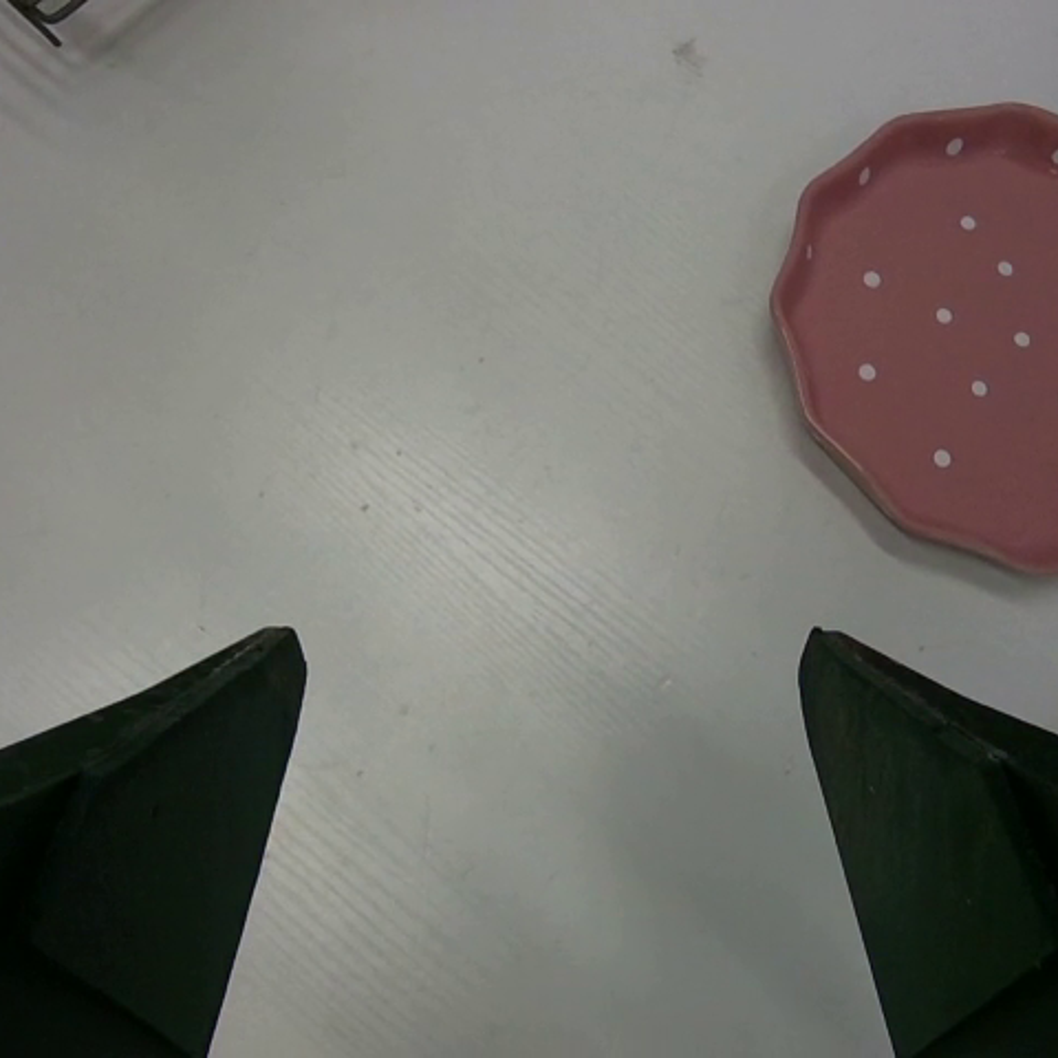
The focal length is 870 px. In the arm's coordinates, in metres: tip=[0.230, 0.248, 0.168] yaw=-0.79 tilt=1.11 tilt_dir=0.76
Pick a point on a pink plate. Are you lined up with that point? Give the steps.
Pink plate: at (1017, 314)
Going straight down, the gripper lands at: (538, 700)
Error right in the image ≈ 0.190 m
Error up in the image ≈ 0.149 m
Image right, in the arm's axes = (cos(yaw), sin(yaw)) = (cos(-0.79), sin(-0.79)) = (0.704, -0.710)
Image up, in the arm's axes = (-sin(yaw), cos(yaw)) = (0.710, 0.704)
Move = error right * image right + error up * image up = 0.190 * (0.704, -0.710) + 0.149 * (0.710, 0.704) = (0.240, -0.030) m
Target = tip + move = (0.230, 0.248) + (0.240, -0.030) = (0.470, 0.218) m
Distance to move = sqrt(0.240^2 + (-0.030)^2) = 0.242 m
Lined up (within 0.02 m)? 0.242 >= 0.02, so no
